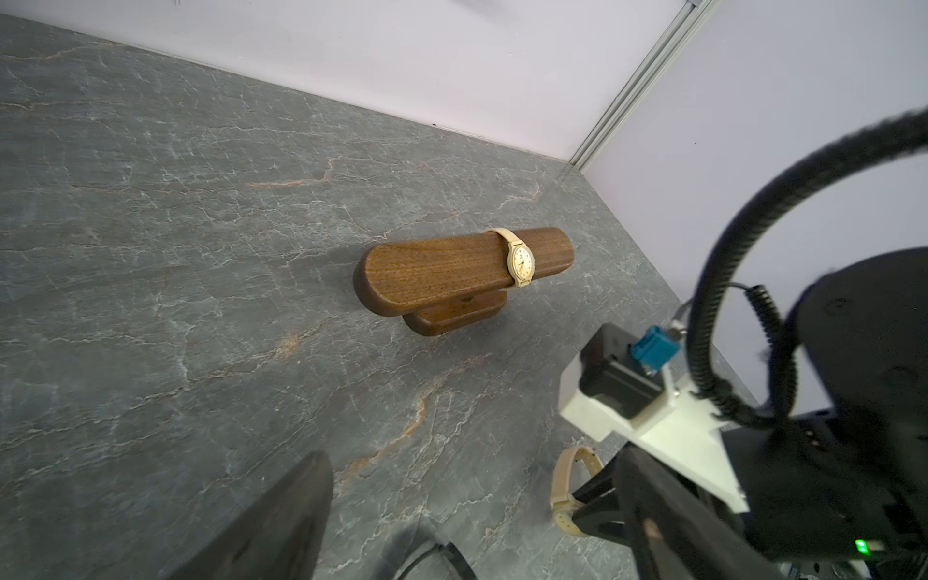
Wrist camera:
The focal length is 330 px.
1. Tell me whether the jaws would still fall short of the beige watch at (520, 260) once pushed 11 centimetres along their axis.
Yes.
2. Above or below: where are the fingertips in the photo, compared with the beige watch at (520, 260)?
Below.
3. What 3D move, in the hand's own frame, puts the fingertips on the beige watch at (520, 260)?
4.8 centimetres to the right, 2.8 centimetres down, 21.5 centimetres forward.
